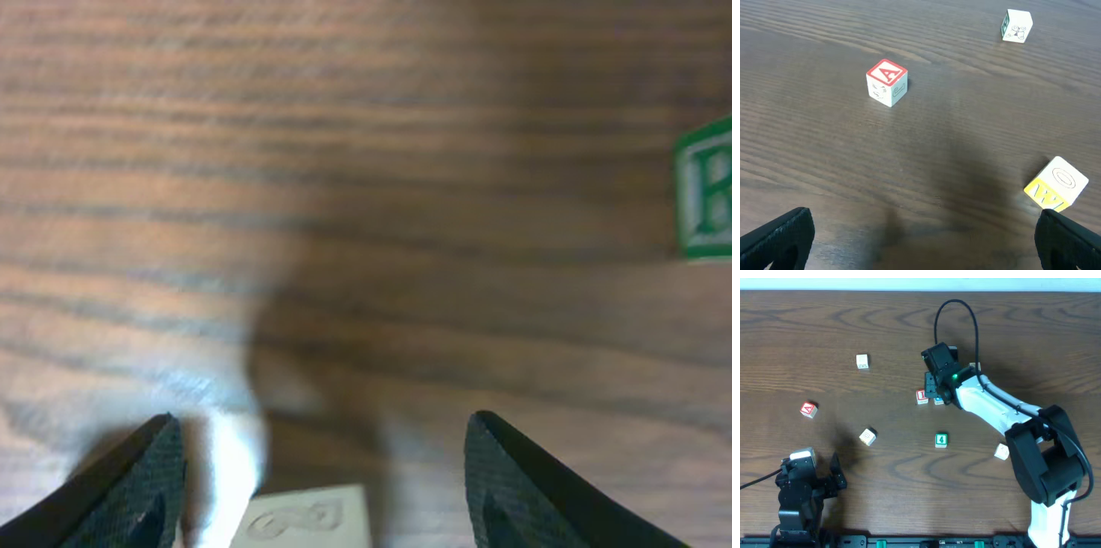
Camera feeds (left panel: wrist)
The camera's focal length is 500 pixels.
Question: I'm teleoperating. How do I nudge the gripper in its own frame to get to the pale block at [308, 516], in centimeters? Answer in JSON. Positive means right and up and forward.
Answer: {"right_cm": -0.2, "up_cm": -3.5, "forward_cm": 1.4}

